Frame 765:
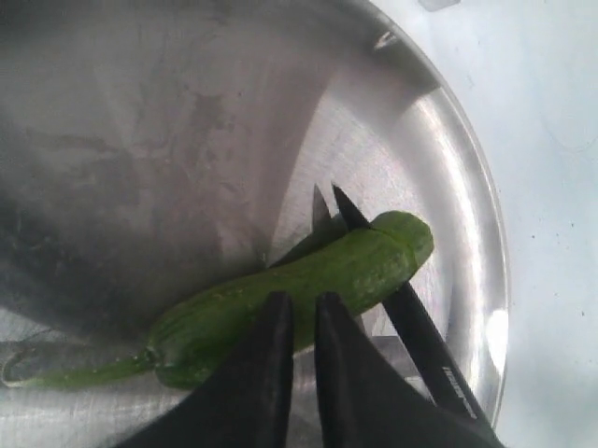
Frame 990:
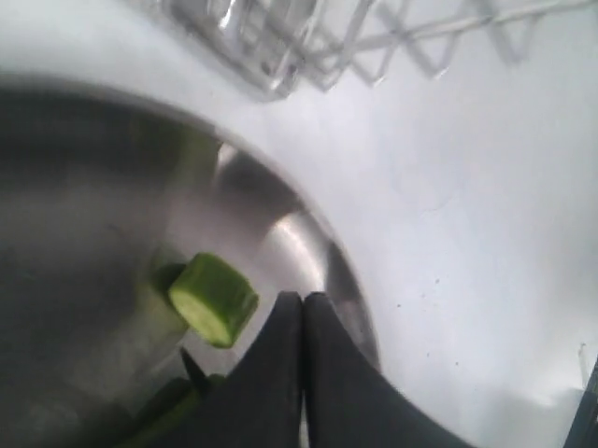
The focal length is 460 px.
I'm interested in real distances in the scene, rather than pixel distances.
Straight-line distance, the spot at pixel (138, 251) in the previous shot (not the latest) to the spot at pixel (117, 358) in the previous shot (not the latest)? 2.9 cm.
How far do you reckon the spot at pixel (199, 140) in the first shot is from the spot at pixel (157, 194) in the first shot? 2.2 cm.
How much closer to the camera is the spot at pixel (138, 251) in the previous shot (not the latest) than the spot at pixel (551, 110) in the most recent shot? 27.2 cm.
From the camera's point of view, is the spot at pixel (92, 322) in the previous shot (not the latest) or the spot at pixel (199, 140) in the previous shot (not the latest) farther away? The spot at pixel (199, 140) in the previous shot (not the latest).
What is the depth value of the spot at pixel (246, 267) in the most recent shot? 17.2 cm.
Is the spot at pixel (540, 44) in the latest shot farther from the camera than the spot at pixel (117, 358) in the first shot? Yes.
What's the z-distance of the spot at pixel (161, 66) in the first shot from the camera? 13.5 cm.
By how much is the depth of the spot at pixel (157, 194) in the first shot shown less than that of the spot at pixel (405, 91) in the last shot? 10.6 cm.
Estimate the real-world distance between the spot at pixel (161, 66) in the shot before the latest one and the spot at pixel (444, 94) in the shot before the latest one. 11.4 cm.
